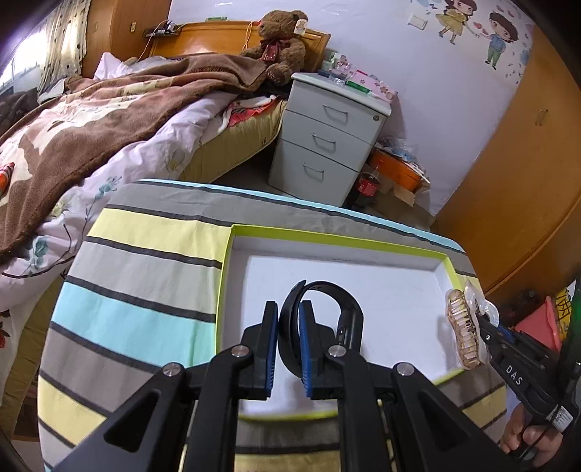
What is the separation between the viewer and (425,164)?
108.0 centimetres

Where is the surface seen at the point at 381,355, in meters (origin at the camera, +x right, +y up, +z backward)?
(0.088, -0.098, -0.178)

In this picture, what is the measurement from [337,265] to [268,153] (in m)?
0.951

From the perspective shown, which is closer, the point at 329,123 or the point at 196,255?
the point at 196,255

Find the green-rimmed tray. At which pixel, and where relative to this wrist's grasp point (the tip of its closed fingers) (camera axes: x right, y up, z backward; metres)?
[334, 238], offset (0.046, 0.046, -0.081)

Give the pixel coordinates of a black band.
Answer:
[349,309]

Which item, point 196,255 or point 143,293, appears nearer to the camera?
point 143,293

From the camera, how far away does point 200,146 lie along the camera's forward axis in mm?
551

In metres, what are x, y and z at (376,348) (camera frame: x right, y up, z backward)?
(0.083, -0.091, -0.182)

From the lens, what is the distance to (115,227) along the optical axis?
190 mm

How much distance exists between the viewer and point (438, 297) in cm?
24.2

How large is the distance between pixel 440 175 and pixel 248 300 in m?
1.411

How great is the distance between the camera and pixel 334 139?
80.7cm

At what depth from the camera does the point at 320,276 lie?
216mm

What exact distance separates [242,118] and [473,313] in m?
0.818

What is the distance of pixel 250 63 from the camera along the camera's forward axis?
72.6 cm

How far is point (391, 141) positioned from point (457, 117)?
18.01 inches

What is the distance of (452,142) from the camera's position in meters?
0.910
